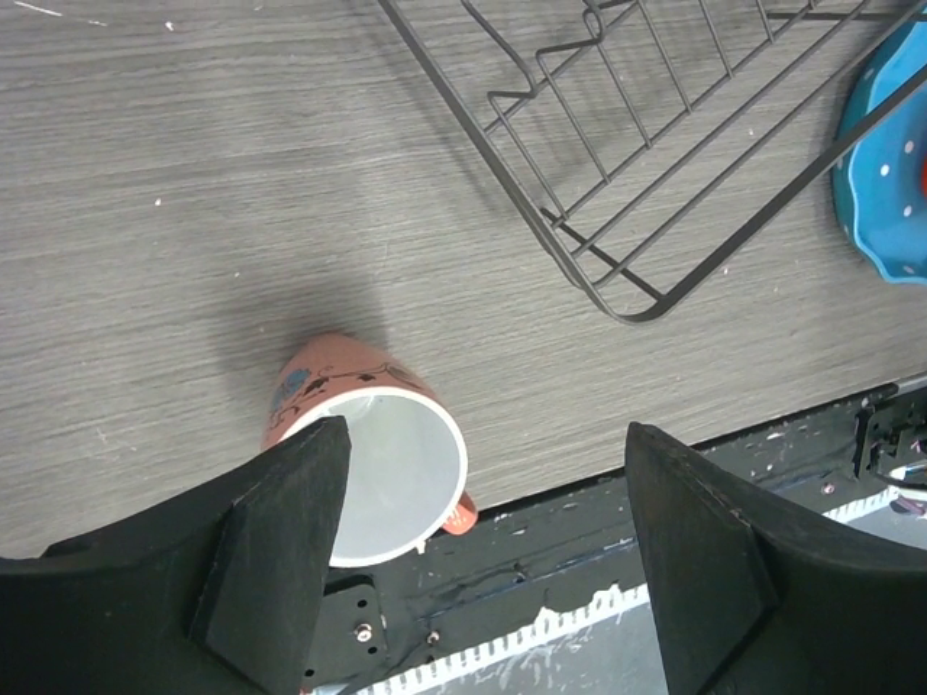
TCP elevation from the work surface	194 mm
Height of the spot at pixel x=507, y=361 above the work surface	0 mm
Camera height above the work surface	318 mm
